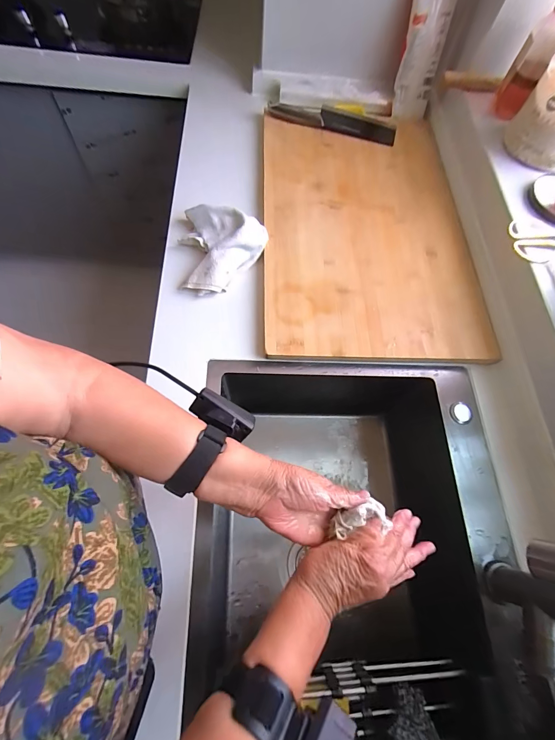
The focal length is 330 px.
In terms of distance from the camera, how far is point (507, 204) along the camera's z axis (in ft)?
2.009

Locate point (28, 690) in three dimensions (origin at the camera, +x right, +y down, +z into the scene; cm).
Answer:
(-11.5, 14.8, 15.1)

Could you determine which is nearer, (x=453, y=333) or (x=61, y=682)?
(x=61, y=682)

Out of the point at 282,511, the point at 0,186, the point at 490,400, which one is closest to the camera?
the point at 282,511

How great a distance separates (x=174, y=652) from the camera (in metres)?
0.379

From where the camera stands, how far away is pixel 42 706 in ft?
0.508

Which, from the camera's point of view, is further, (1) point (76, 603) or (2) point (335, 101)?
(2) point (335, 101)

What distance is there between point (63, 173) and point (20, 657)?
131.1 cm

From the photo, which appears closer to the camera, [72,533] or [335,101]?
[72,533]

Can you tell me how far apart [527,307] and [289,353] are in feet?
1.253

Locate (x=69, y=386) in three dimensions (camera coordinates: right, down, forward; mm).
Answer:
(-169, 14, 265)

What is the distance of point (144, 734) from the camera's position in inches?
12.75

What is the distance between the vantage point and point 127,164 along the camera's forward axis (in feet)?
3.411

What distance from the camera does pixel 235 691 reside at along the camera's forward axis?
0.806ft

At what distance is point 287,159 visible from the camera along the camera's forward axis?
27.20 inches

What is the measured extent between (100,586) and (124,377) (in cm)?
17.3

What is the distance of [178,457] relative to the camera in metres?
0.301

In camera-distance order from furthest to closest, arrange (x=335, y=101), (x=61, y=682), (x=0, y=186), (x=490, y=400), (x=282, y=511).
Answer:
(x=0, y=186) > (x=335, y=101) > (x=490, y=400) > (x=282, y=511) > (x=61, y=682)

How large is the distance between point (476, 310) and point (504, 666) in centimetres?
52.2

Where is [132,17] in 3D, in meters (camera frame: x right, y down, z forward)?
(-0.390, -0.949, 0.878)

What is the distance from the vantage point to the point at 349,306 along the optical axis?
0.570 m

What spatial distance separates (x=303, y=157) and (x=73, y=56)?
0.669m

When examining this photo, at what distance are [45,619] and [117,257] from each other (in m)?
1.379
